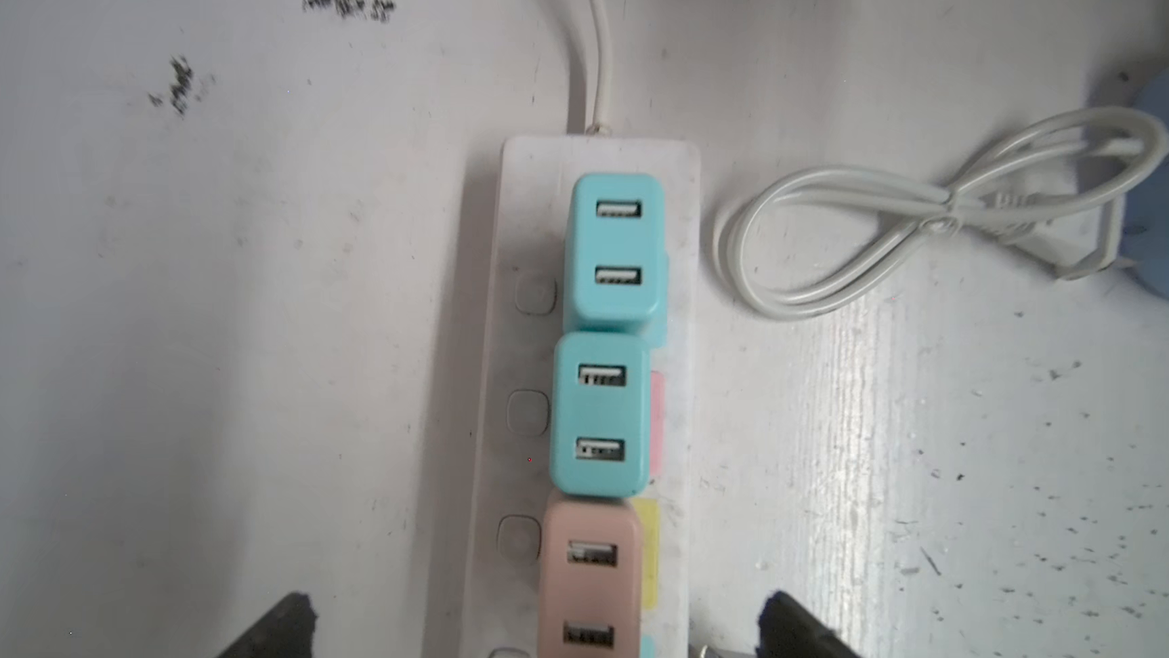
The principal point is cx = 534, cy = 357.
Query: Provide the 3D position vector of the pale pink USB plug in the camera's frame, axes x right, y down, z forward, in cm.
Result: [1.4, 5.8, 11.6]
